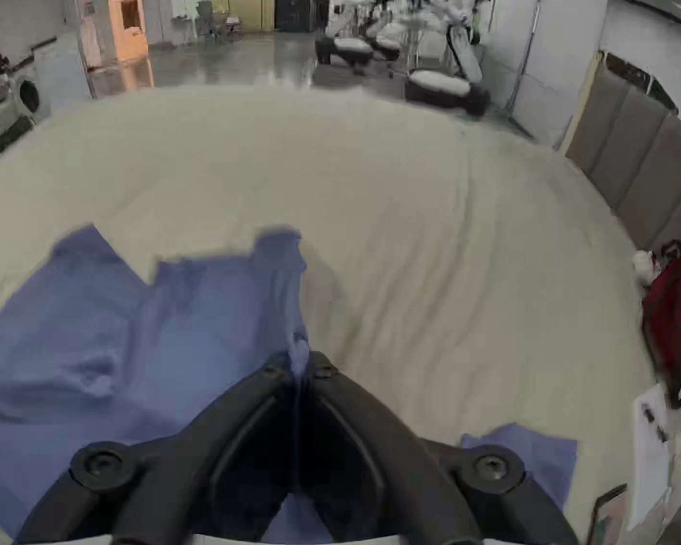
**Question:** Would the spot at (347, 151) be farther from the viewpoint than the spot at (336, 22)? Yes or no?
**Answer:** No

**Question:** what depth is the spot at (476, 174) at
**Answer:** 46.7 centimetres

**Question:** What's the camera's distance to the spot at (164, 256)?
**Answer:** 25.8 centimetres

